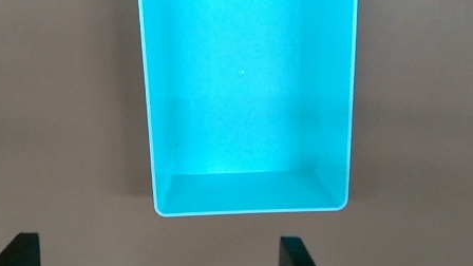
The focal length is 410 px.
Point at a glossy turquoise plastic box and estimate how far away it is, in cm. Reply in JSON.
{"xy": [249, 23], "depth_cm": 55.5}
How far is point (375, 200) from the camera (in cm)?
61.4
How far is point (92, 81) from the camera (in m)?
0.579
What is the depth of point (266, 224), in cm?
62.7
